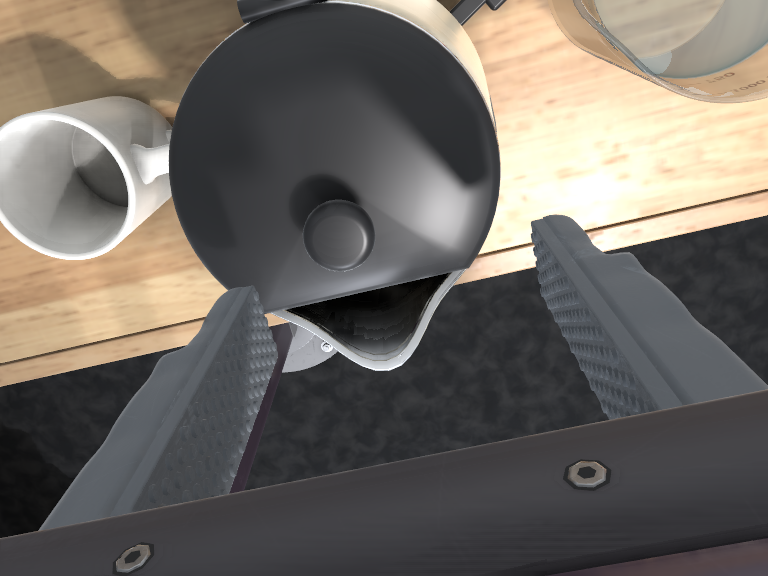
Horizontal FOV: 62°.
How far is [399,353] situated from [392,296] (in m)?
0.036

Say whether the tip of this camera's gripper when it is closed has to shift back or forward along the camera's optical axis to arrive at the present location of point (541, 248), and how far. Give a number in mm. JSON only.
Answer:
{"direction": "back", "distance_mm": 23}

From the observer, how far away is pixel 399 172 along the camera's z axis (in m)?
0.218

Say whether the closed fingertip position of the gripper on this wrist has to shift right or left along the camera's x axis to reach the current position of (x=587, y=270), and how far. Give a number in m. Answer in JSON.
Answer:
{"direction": "right", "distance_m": 0.039}

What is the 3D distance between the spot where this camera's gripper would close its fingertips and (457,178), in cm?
5.6

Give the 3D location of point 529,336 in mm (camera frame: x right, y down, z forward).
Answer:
(316, 105, 1388)

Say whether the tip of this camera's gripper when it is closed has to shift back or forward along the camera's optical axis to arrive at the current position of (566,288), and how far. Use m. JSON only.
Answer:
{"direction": "back", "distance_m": 0.043}

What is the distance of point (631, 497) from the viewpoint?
0.062m

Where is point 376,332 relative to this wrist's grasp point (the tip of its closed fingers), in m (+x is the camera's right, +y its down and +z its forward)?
(-0.007, 0.018, 0.084)

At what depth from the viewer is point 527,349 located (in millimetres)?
1400

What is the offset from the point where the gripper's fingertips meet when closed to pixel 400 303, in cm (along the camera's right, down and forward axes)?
(0.3, 0.6, 9.0)

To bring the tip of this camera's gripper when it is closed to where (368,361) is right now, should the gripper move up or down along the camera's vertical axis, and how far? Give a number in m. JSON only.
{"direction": "down", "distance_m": 0.029}

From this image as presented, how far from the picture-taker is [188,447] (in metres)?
0.123

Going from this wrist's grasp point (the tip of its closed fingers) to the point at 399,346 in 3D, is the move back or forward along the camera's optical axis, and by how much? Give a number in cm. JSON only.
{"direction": "forward", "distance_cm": 7.5}

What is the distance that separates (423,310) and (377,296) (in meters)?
0.044

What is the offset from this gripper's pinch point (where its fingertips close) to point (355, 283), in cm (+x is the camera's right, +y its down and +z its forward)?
(-1.5, -0.2, 5.3)

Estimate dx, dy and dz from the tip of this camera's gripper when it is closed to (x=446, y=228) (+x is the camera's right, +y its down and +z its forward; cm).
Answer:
(1.8, -2.2, 4.2)

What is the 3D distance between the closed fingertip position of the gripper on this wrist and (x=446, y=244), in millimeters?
51

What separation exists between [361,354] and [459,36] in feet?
0.500

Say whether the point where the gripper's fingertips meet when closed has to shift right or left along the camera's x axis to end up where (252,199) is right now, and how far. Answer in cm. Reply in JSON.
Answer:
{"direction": "left", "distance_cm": 5.0}
